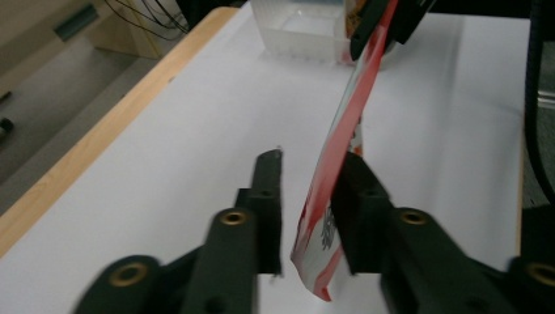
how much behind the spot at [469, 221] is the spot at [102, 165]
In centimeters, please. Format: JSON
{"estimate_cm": 12.2}
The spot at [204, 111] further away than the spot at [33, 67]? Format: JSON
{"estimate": false}
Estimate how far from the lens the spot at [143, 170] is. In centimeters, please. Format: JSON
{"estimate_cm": 37.7}
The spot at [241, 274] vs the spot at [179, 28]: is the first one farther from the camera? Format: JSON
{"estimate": false}
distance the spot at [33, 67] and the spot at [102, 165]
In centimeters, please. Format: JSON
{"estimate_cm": 113.4}
